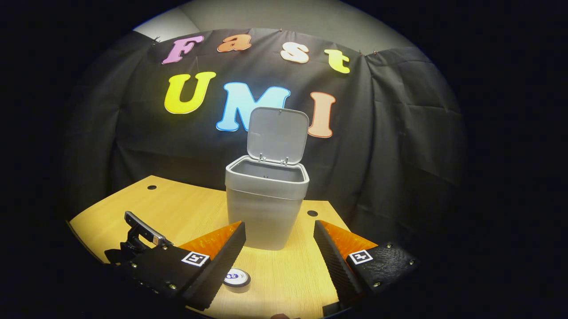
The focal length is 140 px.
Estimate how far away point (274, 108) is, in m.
0.418
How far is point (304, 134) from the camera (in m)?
0.454
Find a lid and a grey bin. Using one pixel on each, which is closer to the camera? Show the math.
Lid: pixel (277, 124), depth: about 44.1 cm
Grey bin: pixel (267, 180), depth: about 29.2 cm
Compare the depths: 29.2 < 44.1
Closer: grey bin
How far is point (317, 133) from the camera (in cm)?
74.7
